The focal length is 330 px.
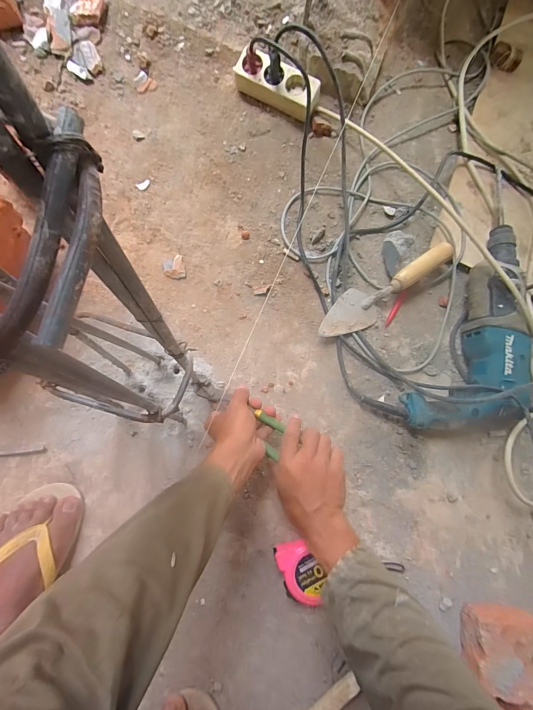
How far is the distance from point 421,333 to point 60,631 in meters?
0.596

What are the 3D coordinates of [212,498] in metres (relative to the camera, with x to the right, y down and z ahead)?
(-0.054, 0.145, 0.331)

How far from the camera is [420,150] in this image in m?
0.639

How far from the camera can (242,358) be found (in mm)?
556

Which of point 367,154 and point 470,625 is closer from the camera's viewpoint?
point 470,625

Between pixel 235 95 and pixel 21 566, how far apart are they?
845mm

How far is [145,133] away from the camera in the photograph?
0.608 m

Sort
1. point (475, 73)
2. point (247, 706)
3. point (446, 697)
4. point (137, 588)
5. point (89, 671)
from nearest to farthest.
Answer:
point (89, 671), point (137, 588), point (446, 697), point (247, 706), point (475, 73)

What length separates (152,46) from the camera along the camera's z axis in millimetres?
629

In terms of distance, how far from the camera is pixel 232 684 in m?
0.475

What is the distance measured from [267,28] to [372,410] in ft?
2.477

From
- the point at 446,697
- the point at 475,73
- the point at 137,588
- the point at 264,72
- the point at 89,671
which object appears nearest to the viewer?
the point at 89,671

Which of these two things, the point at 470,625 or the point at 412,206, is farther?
the point at 412,206

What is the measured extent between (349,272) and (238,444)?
1.242 feet

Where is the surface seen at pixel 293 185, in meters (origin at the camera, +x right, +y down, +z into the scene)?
(0.051, -0.318, 0.612)

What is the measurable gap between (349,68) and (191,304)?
50.7 cm

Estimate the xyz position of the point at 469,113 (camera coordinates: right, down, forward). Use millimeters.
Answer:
(406, -484, 653)

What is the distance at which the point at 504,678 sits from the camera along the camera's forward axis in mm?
466

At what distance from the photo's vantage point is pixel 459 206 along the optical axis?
607 millimetres

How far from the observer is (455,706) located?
26.8cm

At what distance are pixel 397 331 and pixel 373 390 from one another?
11.7cm

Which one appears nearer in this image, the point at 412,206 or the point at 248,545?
the point at 248,545

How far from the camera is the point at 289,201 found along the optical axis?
60.6cm
